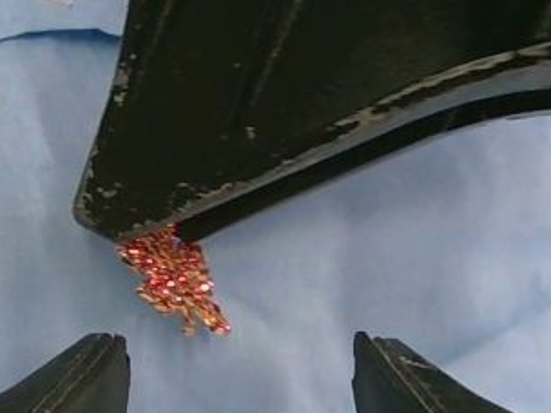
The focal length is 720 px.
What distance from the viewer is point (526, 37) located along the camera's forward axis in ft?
0.345

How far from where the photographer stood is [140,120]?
0.127 metres

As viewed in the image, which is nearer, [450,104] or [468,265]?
[450,104]

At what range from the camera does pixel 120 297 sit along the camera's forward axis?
202mm

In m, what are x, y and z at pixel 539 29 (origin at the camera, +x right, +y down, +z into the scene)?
(0.037, -0.025, 0.104)

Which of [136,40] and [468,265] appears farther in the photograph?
[468,265]

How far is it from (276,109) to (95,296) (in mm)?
103

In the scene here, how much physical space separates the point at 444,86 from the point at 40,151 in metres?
0.125

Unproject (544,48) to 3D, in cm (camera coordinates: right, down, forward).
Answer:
(3.7, -2.2, 10.1)

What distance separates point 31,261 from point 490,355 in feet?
0.555

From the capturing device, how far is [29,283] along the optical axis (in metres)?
0.189

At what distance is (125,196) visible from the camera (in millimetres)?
131

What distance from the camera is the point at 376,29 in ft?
0.367

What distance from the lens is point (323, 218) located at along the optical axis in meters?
0.237

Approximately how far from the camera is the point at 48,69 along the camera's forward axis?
200 millimetres

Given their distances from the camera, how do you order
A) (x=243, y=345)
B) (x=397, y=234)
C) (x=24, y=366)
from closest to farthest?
(x=24, y=366), (x=243, y=345), (x=397, y=234)

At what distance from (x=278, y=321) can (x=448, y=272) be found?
7.2 cm

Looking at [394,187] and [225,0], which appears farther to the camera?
[394,187]

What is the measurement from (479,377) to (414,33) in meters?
0.184

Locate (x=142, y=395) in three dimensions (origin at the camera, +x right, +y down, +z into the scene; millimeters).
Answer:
(-38, 54, 201)

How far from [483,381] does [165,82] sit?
189mm

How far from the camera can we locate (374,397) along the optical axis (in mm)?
135

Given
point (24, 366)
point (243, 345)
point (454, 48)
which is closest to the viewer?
point (454, 48)
